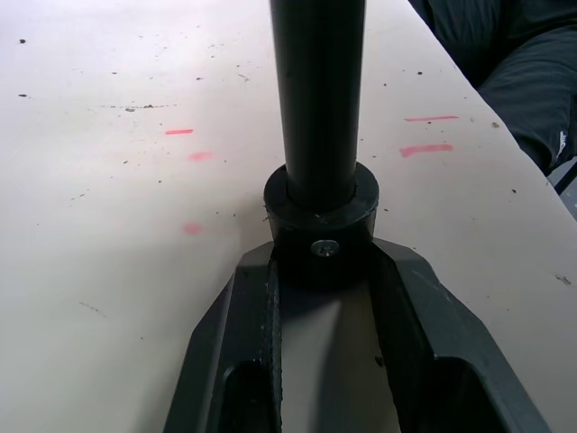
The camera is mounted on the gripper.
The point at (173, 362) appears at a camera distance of 85 mm.
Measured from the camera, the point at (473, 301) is 94 mm away.
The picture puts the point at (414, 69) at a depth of 181 mm.
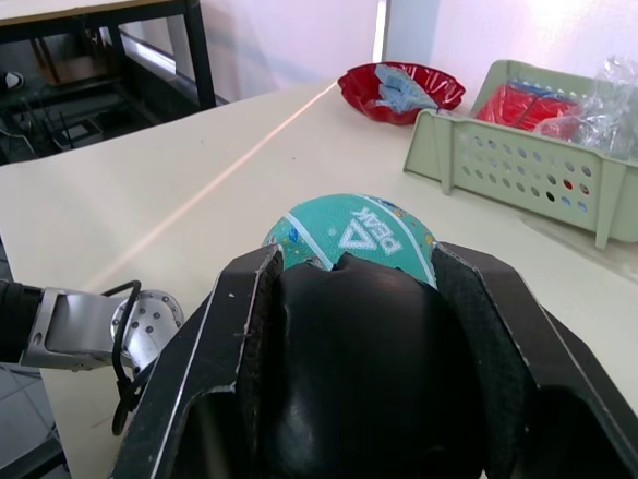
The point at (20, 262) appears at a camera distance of 516 mm.
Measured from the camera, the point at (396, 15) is 1000 mm away.
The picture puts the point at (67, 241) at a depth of 545 mm.
